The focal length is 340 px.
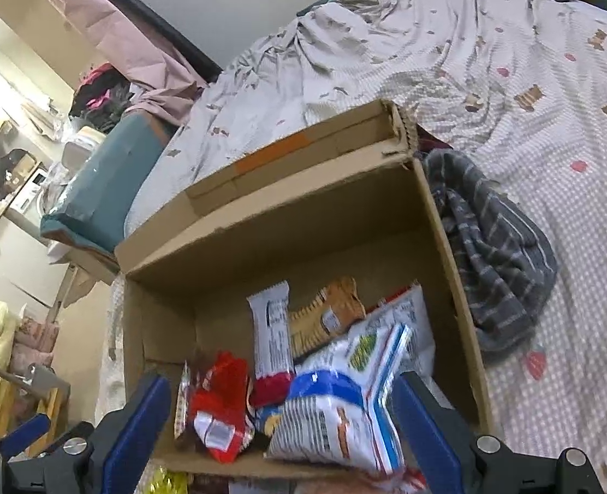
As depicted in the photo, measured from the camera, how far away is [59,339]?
5.897 feet

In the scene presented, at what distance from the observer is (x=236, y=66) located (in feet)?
3.786

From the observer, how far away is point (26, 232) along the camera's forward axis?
6.679ft

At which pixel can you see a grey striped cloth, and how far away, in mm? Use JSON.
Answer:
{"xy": [497, 252], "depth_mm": 240}

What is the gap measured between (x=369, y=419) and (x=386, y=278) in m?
0.146

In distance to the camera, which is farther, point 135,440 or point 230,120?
point 230,120

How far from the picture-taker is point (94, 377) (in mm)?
1342

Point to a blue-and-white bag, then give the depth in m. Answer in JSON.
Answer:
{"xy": [344, 405], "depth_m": 0.170}

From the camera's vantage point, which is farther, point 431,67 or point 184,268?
point 431,67

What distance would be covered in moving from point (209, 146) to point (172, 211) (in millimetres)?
404

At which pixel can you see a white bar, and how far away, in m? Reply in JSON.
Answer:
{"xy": [270, 329], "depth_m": 0.279}

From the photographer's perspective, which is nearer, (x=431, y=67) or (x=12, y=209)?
(x=431, y=67)

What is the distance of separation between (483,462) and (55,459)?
108 mm

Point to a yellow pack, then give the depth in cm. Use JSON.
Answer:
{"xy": [169, 490], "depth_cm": 22.1}

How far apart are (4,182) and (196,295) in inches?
115.90

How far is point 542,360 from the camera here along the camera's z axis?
20.3 cm

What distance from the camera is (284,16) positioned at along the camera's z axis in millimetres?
1263

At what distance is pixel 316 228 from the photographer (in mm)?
280

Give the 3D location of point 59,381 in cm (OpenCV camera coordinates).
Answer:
(-126.2, 66.2, 130.1)

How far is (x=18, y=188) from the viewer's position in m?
2.027

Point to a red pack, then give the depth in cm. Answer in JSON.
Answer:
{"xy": [221, 411], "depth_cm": 25.4}

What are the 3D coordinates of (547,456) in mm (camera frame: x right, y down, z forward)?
(179, 139, 156)

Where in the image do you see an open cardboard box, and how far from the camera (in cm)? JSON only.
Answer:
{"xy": [295, 230], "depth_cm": 27.9}
